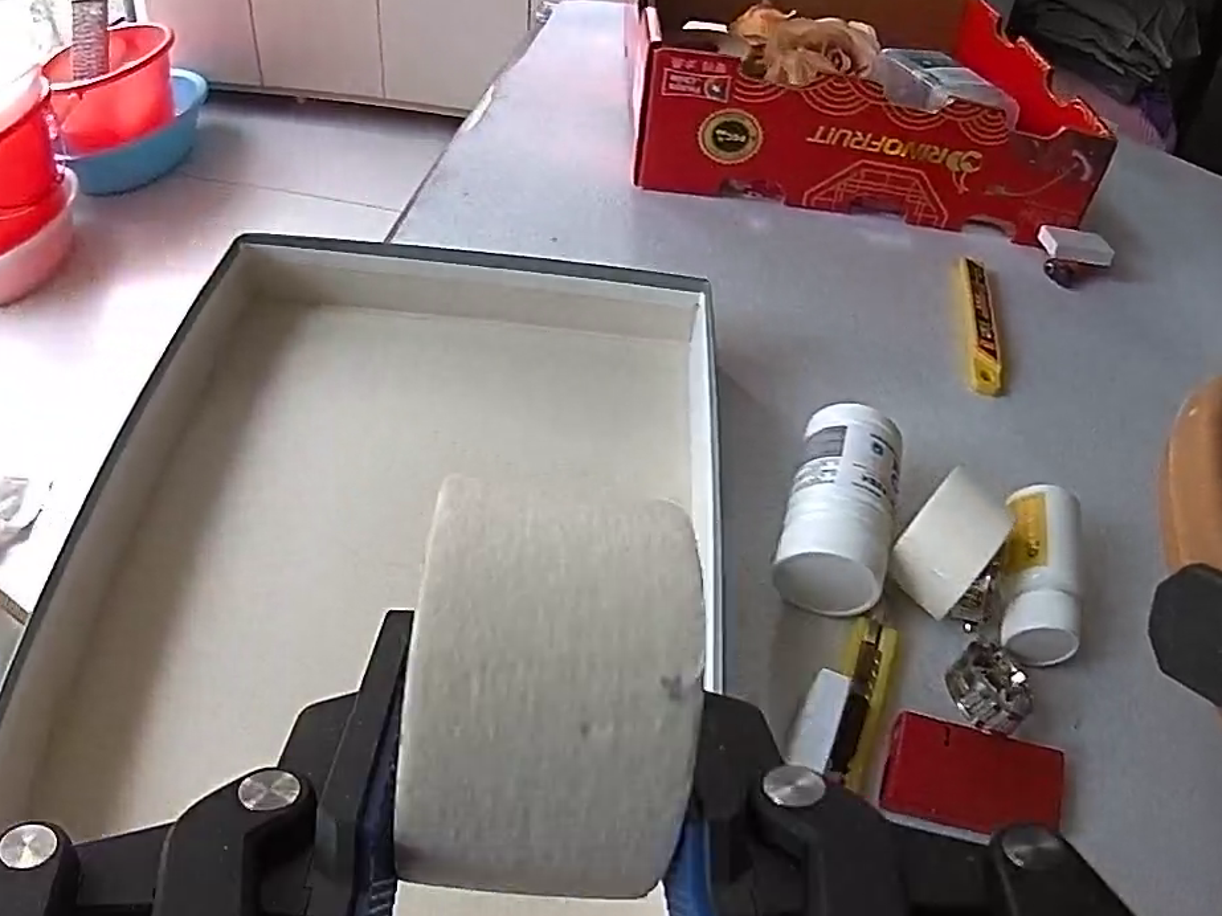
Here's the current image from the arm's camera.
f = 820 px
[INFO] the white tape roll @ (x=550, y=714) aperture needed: 1.2 in.
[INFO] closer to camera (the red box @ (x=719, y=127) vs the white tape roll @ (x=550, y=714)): The white tape roll.
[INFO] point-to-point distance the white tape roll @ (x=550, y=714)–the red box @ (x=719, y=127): 15.3 in.
